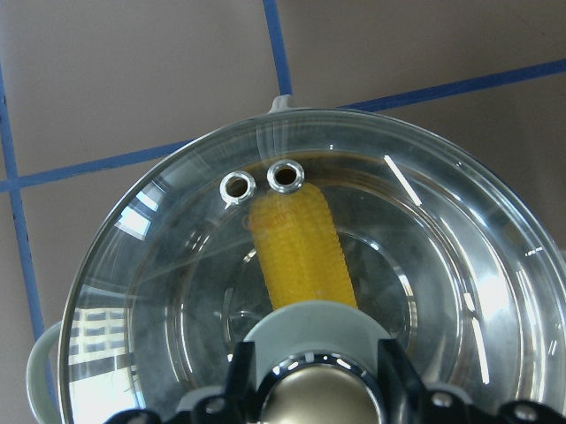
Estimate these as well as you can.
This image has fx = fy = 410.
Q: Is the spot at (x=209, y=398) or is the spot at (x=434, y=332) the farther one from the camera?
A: The spot at (x=434, y=332), by depth.
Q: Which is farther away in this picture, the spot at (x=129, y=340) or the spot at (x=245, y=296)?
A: The spot at (x=245, y=296).
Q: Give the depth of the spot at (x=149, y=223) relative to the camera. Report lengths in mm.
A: I'd estimate 212 millimetres.
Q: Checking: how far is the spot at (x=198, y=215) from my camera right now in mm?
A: Roughly 231 millimetres from the viewpoint.
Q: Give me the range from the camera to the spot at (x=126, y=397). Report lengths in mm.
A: Somewhere near 213 millimetres.
